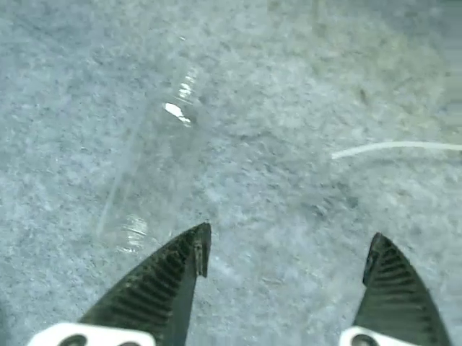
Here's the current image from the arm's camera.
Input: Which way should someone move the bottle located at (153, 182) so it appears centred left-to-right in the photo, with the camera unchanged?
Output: Right.
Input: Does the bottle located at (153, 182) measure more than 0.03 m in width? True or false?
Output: True.
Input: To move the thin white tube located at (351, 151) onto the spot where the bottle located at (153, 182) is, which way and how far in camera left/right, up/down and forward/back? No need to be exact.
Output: Left: 0.13 m / down: 0.02 m / forward: 0.01 m.
